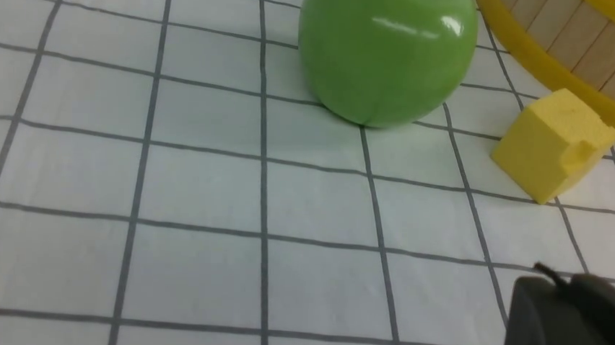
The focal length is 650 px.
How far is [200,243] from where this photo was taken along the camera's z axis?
0.236 m

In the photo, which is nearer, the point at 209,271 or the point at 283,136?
the point at 209,271

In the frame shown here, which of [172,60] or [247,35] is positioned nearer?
[172,60]

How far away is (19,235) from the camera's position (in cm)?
21.7

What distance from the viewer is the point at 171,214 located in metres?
0.240

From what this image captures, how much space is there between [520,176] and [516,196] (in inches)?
0.41

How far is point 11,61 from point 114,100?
4.4 centimetres

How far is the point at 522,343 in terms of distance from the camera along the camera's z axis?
10.8cm

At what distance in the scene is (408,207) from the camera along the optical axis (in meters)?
0.278

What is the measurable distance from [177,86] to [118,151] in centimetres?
4.8

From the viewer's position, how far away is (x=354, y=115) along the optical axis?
29.4 centimetres

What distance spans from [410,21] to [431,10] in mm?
11

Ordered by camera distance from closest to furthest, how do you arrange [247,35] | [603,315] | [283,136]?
1. [603,315]
2. [283,136]
3. [247,35]

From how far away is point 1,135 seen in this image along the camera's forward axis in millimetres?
242

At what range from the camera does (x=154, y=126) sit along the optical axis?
267 mm

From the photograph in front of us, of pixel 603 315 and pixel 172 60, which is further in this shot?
pixel 172 60

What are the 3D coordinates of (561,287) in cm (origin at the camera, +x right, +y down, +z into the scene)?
(4.2, 1.9, 10.9)

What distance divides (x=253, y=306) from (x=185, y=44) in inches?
5.55

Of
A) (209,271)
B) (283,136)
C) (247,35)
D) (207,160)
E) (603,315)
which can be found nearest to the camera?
(603,315)

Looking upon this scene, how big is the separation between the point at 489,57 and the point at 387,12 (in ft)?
0.456

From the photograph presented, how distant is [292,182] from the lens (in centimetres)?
26.9

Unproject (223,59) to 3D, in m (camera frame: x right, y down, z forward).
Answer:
(-0.040, -0.054, 0.308)

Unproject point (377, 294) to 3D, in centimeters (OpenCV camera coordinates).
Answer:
(2.6, 4.6, 24.3)
